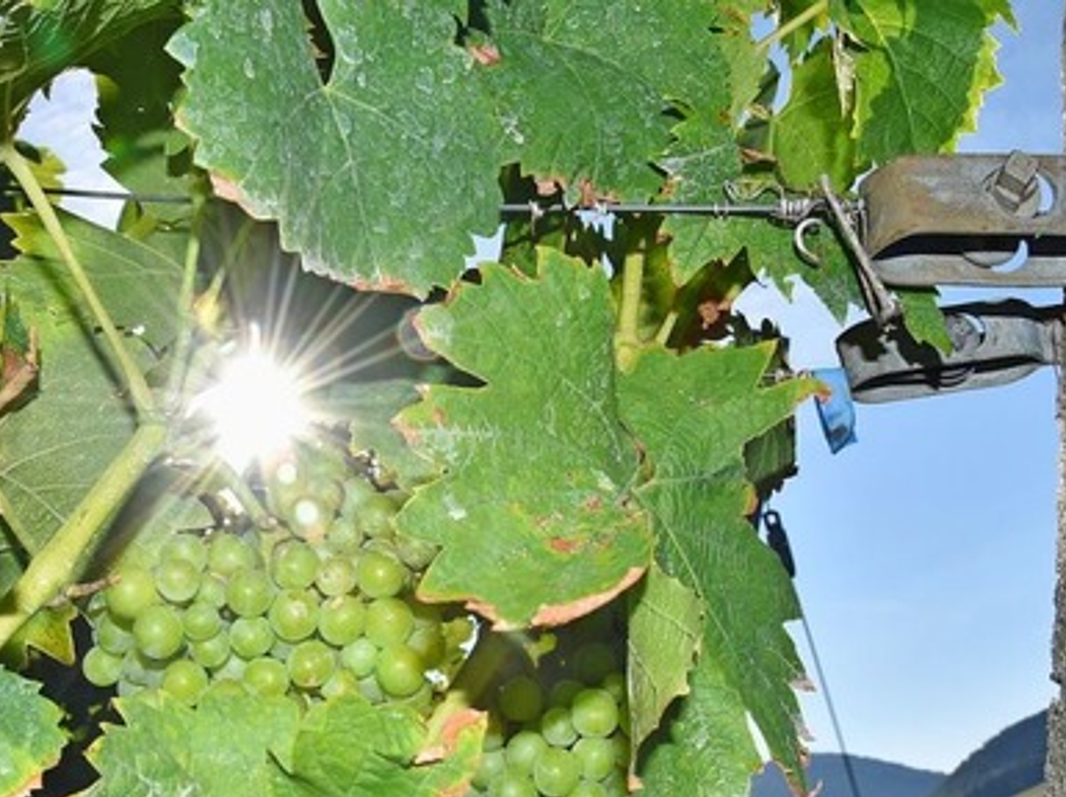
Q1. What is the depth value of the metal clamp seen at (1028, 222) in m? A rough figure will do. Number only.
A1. 0.95

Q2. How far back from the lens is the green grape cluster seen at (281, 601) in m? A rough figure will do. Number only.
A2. 0.90

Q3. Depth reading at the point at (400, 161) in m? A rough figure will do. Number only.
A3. 0.82

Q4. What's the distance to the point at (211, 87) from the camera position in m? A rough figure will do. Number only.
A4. 0.79

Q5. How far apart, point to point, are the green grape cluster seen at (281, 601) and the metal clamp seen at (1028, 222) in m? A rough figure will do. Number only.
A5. 0.32

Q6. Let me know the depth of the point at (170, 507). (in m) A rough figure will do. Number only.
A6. 0.93

